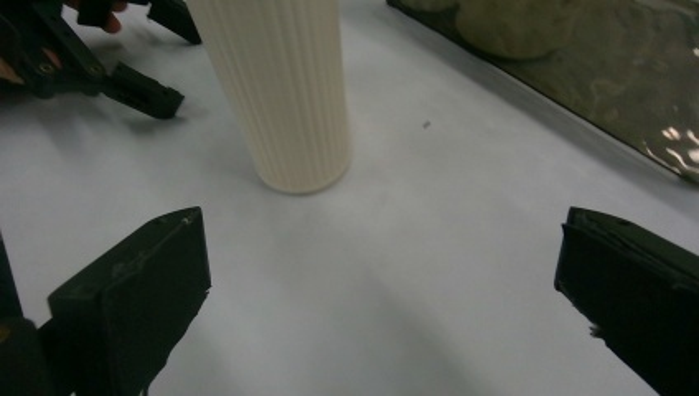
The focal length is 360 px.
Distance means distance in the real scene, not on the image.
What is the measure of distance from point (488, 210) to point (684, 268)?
128 mm

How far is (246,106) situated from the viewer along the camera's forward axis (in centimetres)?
15.7

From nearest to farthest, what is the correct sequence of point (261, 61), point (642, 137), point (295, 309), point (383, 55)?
point (261, 61), point (295, 309), point (642, 137), point (383, 55)

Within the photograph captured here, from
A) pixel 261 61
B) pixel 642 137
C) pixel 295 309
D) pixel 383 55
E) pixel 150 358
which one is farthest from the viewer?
pixel 383 55

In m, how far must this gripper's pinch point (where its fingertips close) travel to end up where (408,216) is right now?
0.079

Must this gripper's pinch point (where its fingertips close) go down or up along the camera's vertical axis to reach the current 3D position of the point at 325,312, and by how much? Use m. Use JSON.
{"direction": "down", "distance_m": 0.046}

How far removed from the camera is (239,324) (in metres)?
0.163

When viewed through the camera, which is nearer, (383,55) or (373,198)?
(373,198)

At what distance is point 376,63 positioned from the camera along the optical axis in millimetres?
258

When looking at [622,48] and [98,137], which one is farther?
[98,137]

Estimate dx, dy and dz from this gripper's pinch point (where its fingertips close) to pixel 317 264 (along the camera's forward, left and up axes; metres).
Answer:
(0.064, 0.024, -0.027)

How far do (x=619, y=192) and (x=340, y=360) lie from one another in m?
0.168

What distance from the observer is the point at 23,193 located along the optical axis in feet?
0.693

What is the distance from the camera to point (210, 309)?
6.58 inches

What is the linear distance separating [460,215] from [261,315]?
0.111m

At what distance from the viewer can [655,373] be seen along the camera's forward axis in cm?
6.4

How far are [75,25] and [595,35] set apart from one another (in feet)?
1.286

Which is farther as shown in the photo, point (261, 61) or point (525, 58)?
point (525, 58)

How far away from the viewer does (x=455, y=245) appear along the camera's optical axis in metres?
0.178

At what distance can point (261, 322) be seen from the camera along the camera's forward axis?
0.163m

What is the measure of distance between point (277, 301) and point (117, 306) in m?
0.114

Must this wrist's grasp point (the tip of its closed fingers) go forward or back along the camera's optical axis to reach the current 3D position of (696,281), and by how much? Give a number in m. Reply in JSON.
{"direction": "back", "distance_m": 0.054}

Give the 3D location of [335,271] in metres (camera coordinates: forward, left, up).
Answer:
(0.174, 0.006, -0.036)

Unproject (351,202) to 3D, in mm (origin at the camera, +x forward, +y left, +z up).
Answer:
(195, -2, -3)

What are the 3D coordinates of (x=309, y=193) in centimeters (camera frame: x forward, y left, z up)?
(20.0, 2.2, 0.2)

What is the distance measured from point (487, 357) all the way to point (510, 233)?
62 mm

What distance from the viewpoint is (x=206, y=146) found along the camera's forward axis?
0.224 m
